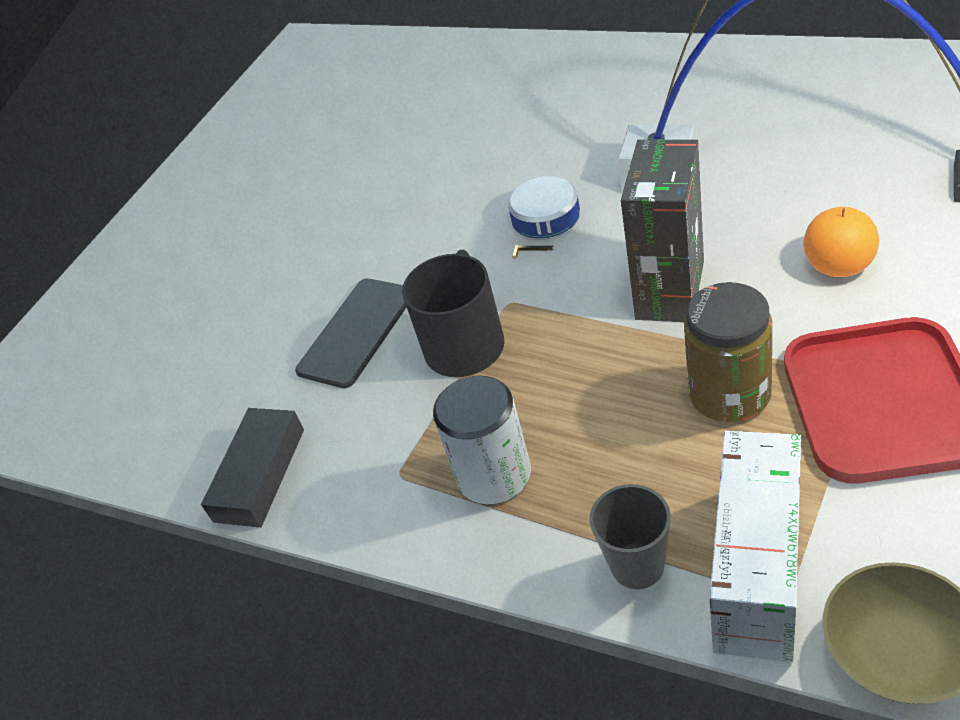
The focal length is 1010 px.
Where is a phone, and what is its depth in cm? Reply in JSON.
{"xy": [353, 334], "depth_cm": 115.4}
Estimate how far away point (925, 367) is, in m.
0.97
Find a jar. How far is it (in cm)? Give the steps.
Pixel: (729, 351)
Edge pixels: (728, 282), (728, 421)
Apparent size = 421 - 282 = 139 px
True size ≈ 13.4 cm
Depth = focal length · true size / apparent size = 1010 · 13.4 / 139 = 97.4 cm
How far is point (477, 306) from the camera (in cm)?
102.7
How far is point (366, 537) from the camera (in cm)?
96.8
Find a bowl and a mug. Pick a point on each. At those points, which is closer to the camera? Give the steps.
Bowl: pixel (897, 631), depth ≈ 80.0 cm
Mug: pixel (460, 329), depth ≈ 103.4 cm
Compare the depths: 80.0 < 103.4
Closer: bowl
